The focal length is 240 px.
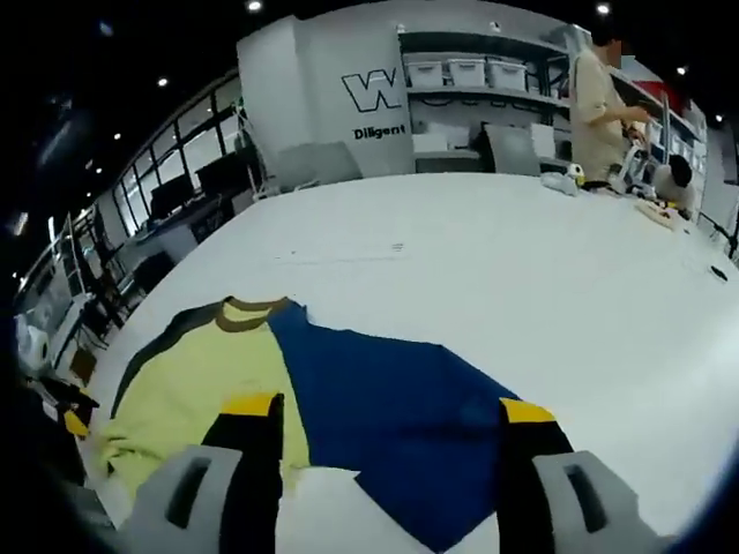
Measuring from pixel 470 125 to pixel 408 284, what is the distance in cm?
242.3

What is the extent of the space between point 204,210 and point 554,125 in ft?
11.62

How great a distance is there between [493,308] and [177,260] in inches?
99.98

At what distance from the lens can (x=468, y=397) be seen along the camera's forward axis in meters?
0.18

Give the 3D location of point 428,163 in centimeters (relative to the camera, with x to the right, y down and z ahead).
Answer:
(39.9, -111.3, 192.2)

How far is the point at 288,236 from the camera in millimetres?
526

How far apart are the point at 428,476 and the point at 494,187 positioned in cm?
72.7

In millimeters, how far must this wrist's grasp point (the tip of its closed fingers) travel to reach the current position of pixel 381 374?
89

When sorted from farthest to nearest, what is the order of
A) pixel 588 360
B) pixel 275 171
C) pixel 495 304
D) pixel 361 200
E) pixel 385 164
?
1. pixel 385 164
2. pixel 275 171
3. pixel 361 200
4. pixel 495 304
5. pixel 588 360

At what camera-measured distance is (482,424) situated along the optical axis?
0.508 feet

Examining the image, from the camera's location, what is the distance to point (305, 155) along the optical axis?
1.75 metres

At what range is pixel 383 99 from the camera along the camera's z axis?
6.120 feet

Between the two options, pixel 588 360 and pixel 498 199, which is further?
pixel 498 199

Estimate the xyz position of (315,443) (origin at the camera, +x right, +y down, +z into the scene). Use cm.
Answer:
(-5.4, 12.4, 16.1)

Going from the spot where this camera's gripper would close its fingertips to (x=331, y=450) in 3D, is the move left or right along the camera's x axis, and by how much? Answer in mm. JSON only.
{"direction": "left", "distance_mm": 52}

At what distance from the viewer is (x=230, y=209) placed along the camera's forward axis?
191.0 centimetres

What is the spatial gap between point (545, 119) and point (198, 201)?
386.3 centimetres

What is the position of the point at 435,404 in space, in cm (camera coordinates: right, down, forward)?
(4.2, 9.4, 17.9)

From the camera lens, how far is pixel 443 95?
175.3 centimetres

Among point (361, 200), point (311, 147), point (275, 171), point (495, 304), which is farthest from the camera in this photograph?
point (275, 171)

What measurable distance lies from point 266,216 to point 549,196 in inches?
34.78

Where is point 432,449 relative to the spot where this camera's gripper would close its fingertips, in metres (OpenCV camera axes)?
(0.024, 0.062, 0.020)

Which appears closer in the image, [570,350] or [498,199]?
[570,350]

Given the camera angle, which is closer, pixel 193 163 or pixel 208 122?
pixel 208 122

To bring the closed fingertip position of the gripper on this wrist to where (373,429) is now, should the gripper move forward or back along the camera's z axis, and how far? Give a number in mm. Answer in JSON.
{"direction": "forward", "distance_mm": 41}

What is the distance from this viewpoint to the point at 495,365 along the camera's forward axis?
200 mm

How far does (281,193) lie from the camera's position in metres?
1.98
